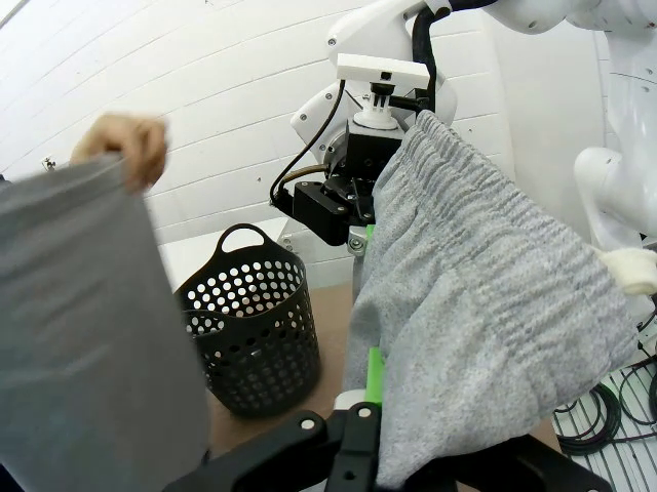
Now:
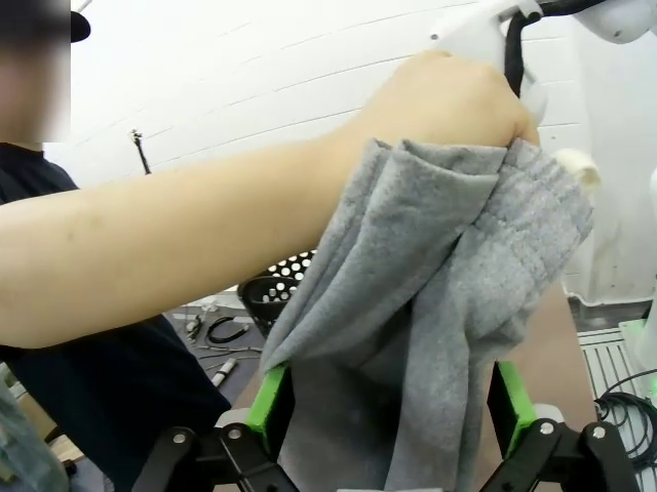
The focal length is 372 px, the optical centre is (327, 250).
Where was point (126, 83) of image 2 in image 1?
[37, 109]
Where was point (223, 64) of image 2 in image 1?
[132, 82]
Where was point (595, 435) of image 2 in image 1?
on the gripper
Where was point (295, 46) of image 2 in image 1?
[203, 59]
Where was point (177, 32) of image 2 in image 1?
[85, 52]
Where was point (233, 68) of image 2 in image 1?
[142, 86]
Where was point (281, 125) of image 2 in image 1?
[193, 141]
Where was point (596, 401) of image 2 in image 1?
hidden
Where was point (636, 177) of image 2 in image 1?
[556, 161]
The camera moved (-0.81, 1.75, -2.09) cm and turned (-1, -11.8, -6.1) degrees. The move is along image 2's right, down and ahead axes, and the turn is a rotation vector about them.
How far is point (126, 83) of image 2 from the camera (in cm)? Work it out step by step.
Match in image 1: (37, 109)
Lens distortion: too large to triangulate
Depth ~ 202.7 cm
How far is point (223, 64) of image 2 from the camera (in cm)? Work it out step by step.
Match in image 1: (132, 82)
Lens distortion: too large to triangulate
Depth ~ 178.5 cm
